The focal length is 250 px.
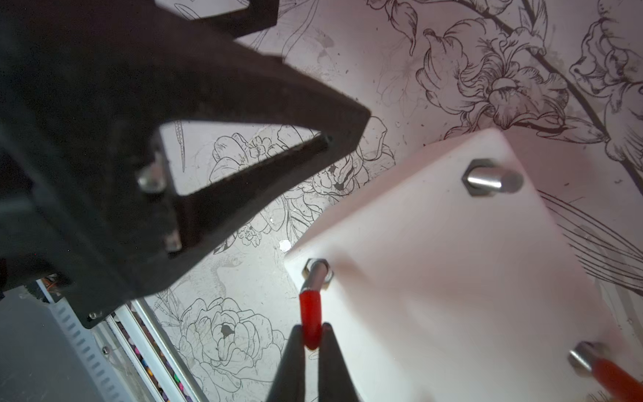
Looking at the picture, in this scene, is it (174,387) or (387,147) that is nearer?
(387,147)

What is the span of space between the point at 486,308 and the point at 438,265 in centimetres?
2.5

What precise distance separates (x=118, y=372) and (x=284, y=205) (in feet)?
0.97

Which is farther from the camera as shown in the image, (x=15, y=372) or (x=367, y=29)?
(x=15, y=372)

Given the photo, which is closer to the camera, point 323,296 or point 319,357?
point 319,357

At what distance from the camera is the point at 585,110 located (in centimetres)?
18.5

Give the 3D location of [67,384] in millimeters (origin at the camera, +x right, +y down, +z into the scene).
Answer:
(-335, 226, 312)

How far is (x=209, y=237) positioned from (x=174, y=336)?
11.20 inches

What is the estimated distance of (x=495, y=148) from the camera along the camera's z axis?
98 mm

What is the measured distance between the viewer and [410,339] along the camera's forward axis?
114 mm

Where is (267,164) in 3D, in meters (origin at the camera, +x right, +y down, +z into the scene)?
(-0.017, -0.010, 0.074)

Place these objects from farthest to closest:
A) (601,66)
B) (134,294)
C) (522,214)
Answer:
1. (601,66)
2. (522,214)
3. (134,294)

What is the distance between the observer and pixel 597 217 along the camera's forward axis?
19.2 centimetres

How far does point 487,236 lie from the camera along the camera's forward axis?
0.338 feet

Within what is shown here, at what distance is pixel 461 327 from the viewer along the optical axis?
0.11 metres

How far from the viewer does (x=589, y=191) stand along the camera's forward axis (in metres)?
0.19

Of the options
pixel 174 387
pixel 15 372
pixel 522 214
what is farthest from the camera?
pixel 15 372

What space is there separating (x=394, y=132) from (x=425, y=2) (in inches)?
3.61

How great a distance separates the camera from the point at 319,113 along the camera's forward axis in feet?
0.20

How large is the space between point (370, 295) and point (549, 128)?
0.19 metres

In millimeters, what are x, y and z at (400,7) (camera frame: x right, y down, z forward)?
(61, -141, 194)

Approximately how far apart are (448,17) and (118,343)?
1.509ft

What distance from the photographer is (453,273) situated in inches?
4.22
